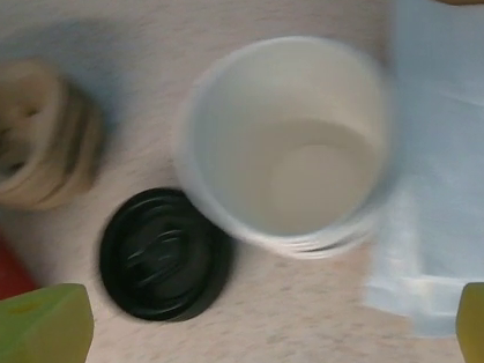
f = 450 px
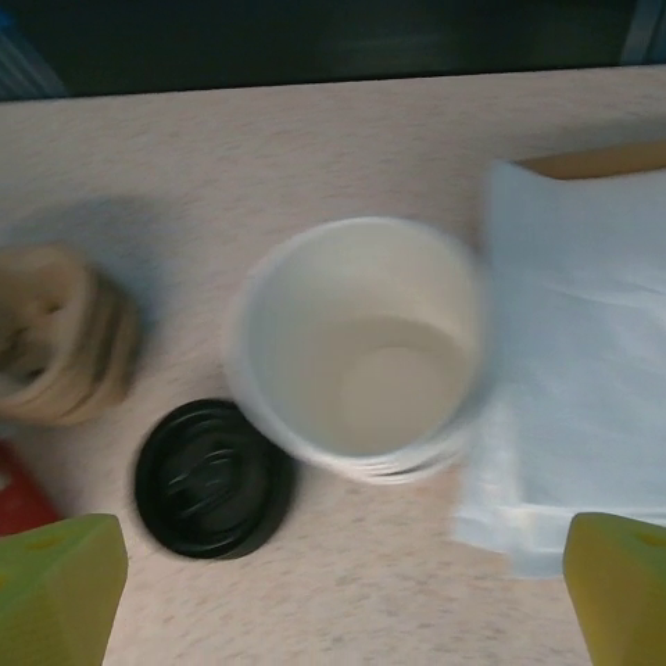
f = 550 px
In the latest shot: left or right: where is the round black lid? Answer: left
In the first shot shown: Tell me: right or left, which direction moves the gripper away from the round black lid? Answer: right
